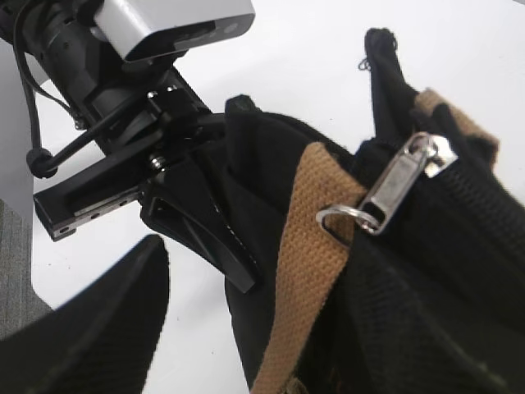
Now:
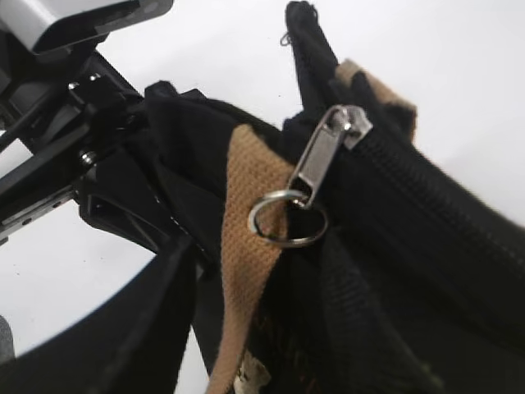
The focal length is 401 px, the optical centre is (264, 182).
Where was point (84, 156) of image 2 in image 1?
[154, 160]
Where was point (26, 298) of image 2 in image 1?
[70, 293]
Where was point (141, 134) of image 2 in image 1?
[207, 145]
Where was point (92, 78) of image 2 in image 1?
[169, 89]
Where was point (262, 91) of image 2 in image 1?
[314, 116]
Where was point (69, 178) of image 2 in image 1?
[137, 179]
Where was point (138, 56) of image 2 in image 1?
[196, 74]
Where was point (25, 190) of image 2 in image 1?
[98, 187]
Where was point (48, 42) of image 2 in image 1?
[140, 52]
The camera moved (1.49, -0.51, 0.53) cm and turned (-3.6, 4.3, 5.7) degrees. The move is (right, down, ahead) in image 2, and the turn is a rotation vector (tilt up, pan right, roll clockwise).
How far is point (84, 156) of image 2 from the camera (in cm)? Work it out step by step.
Same point in image 1: (154, 160)
Lens distortion: small
Corrected for the turn = (154, 160) rotated by (3.6, -4.3, -5.7) degrees = (117, 147)
Disparity in x = 117 - 84 = 33 px
Pixels from centre = 117 - 264 = -147 px
Depth = (focal length * move right - pixels from centre * move ahead) / disparity = (401 * 1.49 - (-147) * 0.53) / 33 = (597.49 - (-77.91)) / 33 = 675.4 / 33 = 20.5 cm
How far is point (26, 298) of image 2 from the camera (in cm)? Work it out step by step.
Same point in image 1: (70, 293)
Lens distortion: small
Corrected for the turn = (70, 293) rotated by (3.6, -4.3, -5.7) degrees = (46, 291)
Disparity in x = 46 - 26 = 20 px
Pixels from centre = 46 - 264 = -218 px
Depth = (focal length * move right - pixels from centre * move ahead) / disparity = (401 * 1.49 - (-218) * 0.53) / 20 = (597.49 - (-115.54)) / 20 = 713.03 / 20 = 35.7 cm
